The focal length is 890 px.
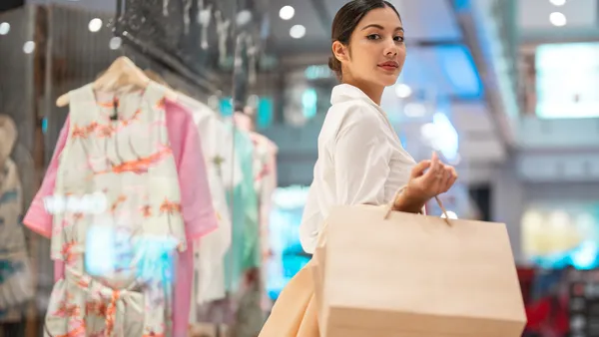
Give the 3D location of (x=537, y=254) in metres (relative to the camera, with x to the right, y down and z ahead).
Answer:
(4.09, 1.48, 15.32)

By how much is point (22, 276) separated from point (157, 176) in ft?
1.57

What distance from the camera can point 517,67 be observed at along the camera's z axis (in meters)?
8.47

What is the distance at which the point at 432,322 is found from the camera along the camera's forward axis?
1457 millimetres

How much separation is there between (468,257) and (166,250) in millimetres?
1368

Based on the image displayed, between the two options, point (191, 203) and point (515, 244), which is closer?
point (191, 203)

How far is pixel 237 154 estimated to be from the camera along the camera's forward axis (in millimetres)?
3865

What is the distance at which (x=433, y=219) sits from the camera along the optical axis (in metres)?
1.55

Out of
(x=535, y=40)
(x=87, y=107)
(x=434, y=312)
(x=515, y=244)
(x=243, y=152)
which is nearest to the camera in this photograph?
(x=434, y=312)

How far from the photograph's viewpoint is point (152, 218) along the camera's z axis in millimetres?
2635

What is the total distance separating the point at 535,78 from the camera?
31.2 feet

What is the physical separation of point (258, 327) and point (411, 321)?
7.70 ft

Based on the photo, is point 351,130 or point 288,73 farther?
point 288,73

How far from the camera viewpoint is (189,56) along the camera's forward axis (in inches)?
127

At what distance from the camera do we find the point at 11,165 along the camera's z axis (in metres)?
2.50

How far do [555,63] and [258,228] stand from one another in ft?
18.8

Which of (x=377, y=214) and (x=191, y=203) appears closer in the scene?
(x=377, y=214)

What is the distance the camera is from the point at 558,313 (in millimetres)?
7859

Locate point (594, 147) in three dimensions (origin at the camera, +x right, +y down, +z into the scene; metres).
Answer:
(4.18, -0.30, 12.62)

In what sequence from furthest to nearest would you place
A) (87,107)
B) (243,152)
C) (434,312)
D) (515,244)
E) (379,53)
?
(515,244)
(243,152)
(87,107)
(379,53)
(434,312)

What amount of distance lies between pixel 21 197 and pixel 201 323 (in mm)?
898

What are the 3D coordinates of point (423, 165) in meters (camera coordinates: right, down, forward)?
(0.22, -0.01, 1.55)

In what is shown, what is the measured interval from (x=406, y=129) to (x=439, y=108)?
5.61ft
